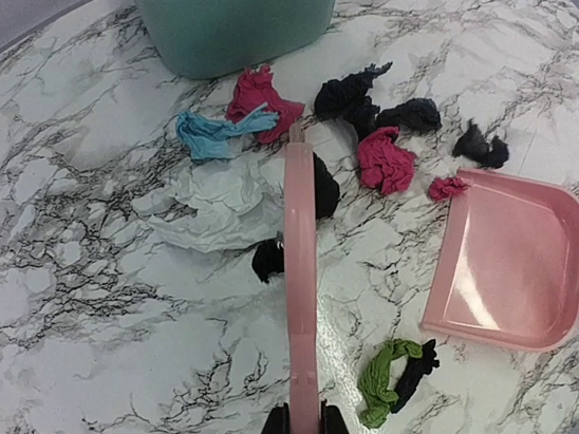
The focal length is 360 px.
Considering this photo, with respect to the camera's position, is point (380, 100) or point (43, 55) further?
point (43, 55)

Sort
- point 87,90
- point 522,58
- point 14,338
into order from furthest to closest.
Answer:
point 522,58 > point 87,90 > point 14,338

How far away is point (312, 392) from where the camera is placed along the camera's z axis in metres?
0.087

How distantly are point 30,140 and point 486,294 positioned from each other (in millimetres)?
467

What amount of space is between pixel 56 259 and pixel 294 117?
246mm

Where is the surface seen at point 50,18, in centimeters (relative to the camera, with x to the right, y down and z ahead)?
(-33.2, -27.9, 36.7)

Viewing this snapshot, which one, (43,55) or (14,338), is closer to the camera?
(14,338)

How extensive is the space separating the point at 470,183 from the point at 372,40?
0.184 metres

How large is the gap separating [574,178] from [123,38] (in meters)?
0.530

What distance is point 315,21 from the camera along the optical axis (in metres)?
0.309

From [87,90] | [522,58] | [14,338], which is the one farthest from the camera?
[522,58]

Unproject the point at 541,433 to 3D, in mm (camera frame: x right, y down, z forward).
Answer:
(233, 198, 229)

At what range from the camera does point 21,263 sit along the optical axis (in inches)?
10.68

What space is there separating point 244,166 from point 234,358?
0.509 ft

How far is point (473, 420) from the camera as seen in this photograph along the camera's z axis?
23.6cm

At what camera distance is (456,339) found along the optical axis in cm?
25.7

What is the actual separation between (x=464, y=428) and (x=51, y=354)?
1.181 feet

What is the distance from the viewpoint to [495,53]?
35.2 cm

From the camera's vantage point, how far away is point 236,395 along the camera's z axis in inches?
9.64

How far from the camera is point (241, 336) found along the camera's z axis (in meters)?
0.258

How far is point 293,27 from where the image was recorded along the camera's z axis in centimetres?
30.1

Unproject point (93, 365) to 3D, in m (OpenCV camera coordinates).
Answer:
(-0.164, 0.121, 0.248)

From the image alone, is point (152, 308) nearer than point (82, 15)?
Yes
